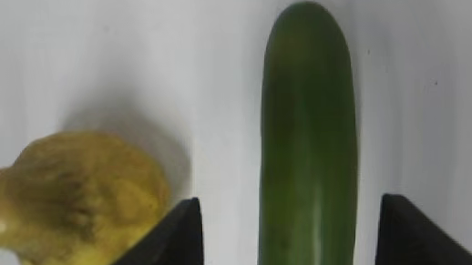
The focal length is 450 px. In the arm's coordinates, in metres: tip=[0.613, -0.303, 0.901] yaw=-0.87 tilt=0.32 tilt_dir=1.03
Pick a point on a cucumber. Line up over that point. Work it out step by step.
Cucumber: pixel (308, 160)
Where the gripper would land: (302, 178)
Gap right in the picture ~ 0.003 m
Gap up in the picture ~ 0.008 m
Picture right, in the arm's axes = (cos(yaw), sin(yaw)) = (cos(-0.87), sin(-0.87)) = (0.645, -0.764)
Picture up, in the arm's axes = (-sin(yaw), cos(yaw)) = (0.764, 0.645)
Move = gap right * picture right + gap up * picture up = 0.003 * (0.645, -0.764) + 0.008 * (0.764, 0.645) = (0.008, 0.003) m
Goal = tip + move = (0.613, -0.303) + (0.008, 0.003) = (0.621, -0.300) m
Length of the move = sqrt(0.008**2 + 0.003**2) = 0.009 m
Already lined up (within 0.02 m)? 0.009 < 0.02, so yes
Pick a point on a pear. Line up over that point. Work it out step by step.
Pear: pixel (87, 202)
Where the gripper would land: (302, 178)
Gap right in the picture ~ -0.082 m
Gap up in the picture ~ -0.007 m
Picture right, in the arm's axes = (cos(yaw), sin(yaw)) = (cos(-0.87), sin(-0.87)) = (0.645, -0.764)
Picture up, in the arm's axes = (-sin(yaw), cos(yaw)) = (0.764, 0.645)
Move = gap right * picture right + gap up * picture up = -0.082 * (0.645, -0.764) + (-0.007) * (0.764, 0.645) = (-0.058, 0.058) m
Goal = tip + move = (0.613, -0.303) + (-0.058, 0.058) = (0.555, -0.245) m
Length of the move = sqrt((-0.058)**2 + 0.058**2) = 0.082 m
Already lined up (within 0.02 m)? 0.082 >= 0.02, so no
